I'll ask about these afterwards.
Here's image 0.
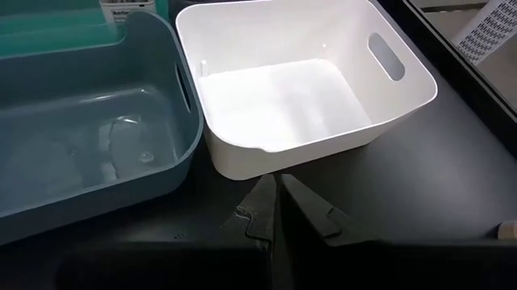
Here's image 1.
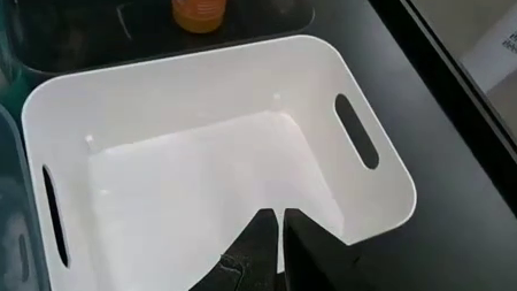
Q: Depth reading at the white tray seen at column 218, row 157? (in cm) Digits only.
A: 28.8
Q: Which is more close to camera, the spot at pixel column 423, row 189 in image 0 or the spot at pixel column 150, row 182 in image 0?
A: spot at pixel column 150, row 182 in image 0
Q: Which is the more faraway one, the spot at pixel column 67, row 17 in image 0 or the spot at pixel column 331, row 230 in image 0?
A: spot at pixel column 67, row 17 in image 0
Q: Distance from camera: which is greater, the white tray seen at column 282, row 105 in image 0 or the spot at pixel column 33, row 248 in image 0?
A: white tray seen at column 282, row 105 in image 0
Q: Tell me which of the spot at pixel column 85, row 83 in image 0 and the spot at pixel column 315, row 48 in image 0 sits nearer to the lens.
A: spot at pixel column 85, row 83 in image 0
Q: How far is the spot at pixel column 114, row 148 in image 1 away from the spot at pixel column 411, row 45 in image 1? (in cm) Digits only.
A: 31.3
